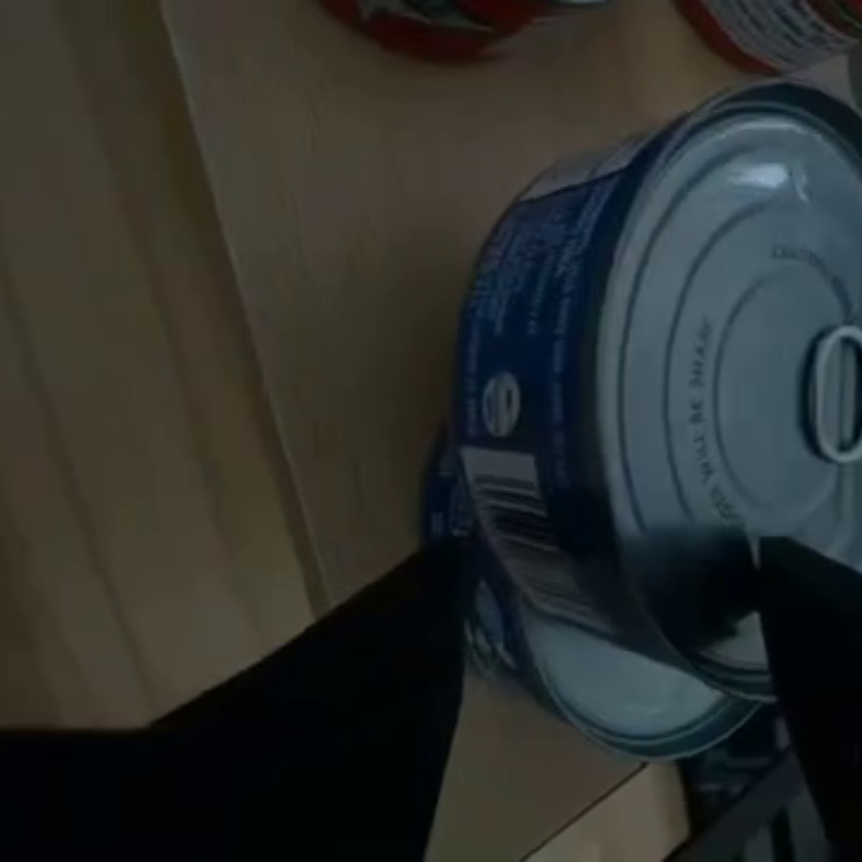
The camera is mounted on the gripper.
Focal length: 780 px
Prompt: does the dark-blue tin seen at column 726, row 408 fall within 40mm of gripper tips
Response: yes

